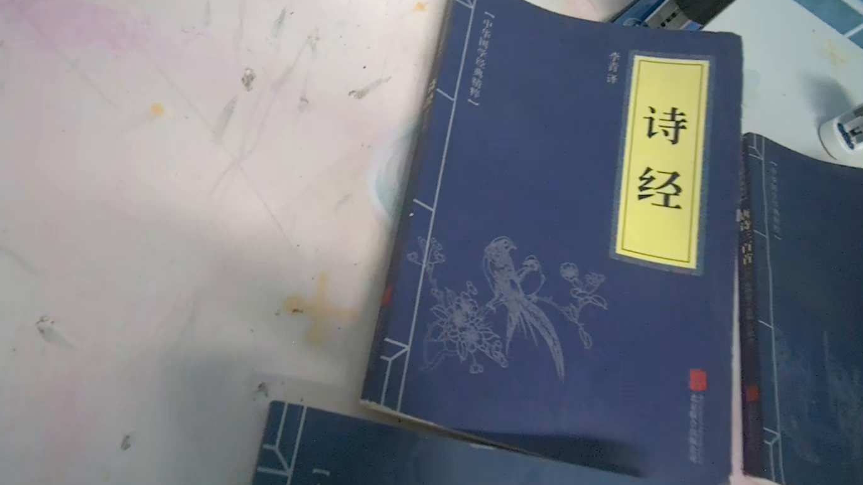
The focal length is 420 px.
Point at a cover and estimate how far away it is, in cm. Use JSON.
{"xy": [555, 324], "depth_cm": 15.5}
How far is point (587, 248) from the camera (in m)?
0.165
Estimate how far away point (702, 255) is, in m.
0.164
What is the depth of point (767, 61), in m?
0.287
